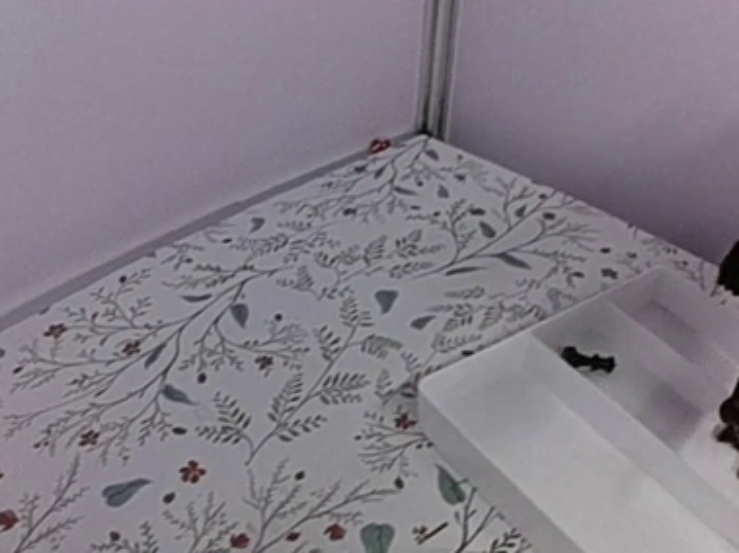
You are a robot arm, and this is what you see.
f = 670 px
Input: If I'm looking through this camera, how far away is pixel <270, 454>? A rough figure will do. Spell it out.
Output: Forty-one centimetres
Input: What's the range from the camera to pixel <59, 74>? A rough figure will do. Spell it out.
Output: Forty-eight centimetres
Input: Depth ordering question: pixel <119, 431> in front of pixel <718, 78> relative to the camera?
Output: Yep
